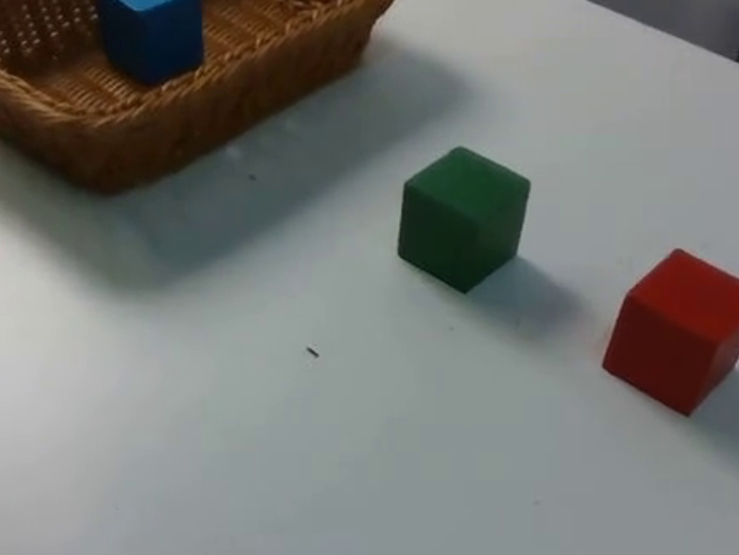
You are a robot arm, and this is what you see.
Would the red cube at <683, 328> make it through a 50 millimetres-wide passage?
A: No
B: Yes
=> A
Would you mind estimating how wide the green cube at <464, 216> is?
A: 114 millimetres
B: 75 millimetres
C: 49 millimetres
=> B
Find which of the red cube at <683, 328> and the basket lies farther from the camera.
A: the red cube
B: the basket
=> B
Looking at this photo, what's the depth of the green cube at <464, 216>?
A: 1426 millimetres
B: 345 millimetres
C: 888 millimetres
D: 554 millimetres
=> D
